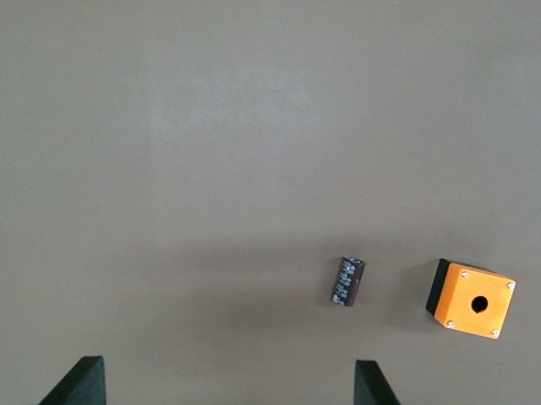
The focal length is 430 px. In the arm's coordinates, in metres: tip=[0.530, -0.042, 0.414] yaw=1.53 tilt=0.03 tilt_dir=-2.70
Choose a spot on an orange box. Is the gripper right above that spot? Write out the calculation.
Orange box: at (472, 298)
Going straight down, the gripper lands at: (255, 232)
Gap right in the picture ≈ 0.265 m
Gap up in the picture ≈ -0.078 m
Picture right, in the arm's axes = (cos(yaw), sin(yaw)) = (cos(1.53), sin(1.53)) = (0.041, 0.999)
Picture up, in the arm's axes = (-sin(yaw), cos(yaw)) = (-0.999, 0.041)
Move = gap right · picture right + gap up · picture up = 0.265 · (0.041, 0.999) + (-0.078) · (-0.999, 0.041) = (0.089, 0.262) m
Target = tip + move = (0.530, -0.042) + (0.089, 0.262) = (0.619, 0.220) m
Length of the move = √(0.089² + 0.262²) = 0.277 m
Lined up (within 0.02 m)? 0.277 ≥ 0.02, so no
